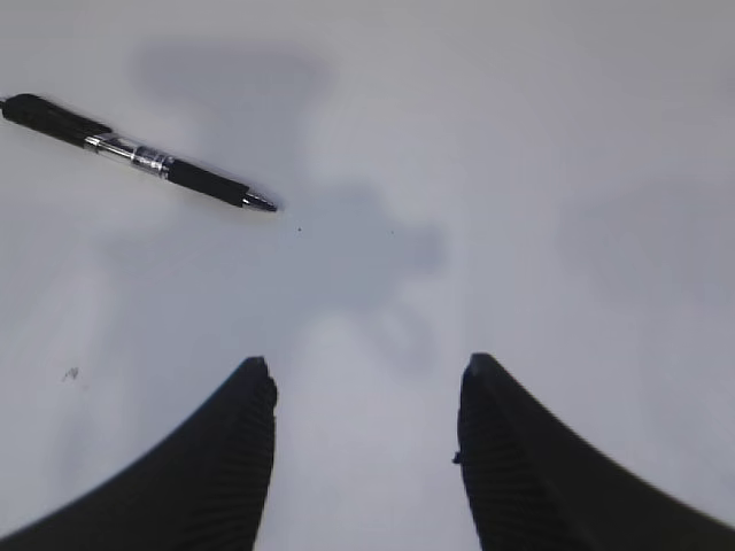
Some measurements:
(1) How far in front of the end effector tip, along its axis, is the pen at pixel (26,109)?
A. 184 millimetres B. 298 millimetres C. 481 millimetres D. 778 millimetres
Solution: A
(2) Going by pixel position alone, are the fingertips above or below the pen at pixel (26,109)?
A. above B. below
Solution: B
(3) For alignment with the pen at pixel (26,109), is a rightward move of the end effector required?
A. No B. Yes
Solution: A
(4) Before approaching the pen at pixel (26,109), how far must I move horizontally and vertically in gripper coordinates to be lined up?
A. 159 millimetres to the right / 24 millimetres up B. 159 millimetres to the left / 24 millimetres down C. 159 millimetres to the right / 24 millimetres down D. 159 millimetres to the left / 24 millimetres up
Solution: D
